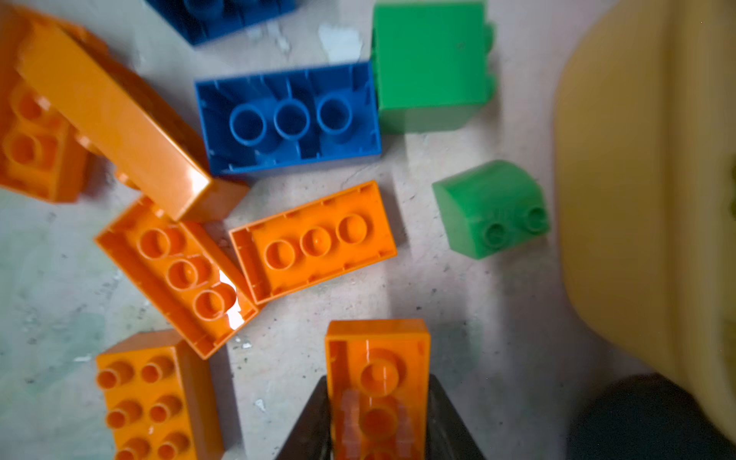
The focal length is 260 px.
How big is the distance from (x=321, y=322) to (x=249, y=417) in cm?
5.8

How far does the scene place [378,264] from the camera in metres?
0.12

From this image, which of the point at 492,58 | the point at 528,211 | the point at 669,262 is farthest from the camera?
the point at 492,58

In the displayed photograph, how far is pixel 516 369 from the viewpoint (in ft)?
0.44

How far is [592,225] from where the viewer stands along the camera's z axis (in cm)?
10.0

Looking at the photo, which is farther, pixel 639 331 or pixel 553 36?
pixel 553 36

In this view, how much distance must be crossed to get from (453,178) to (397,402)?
8.6 centimetres

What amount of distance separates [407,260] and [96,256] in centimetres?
14.2

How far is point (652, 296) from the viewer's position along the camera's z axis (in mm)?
78

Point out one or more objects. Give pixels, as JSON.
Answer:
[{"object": "flat orange brick", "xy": [376, 359]}]

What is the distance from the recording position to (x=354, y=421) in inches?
3.08

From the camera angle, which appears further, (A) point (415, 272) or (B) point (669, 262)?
(A) point (415, 272)

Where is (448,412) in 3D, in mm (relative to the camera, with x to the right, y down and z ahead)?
(21, 46, 74)

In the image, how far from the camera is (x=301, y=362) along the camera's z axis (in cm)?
12.8

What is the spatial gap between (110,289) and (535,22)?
22.7 cm

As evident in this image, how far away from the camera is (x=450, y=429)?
6.8cm

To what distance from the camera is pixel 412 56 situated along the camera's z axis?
87mm

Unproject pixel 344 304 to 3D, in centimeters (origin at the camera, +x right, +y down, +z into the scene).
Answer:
(-1.5, 2.9, 12.6)
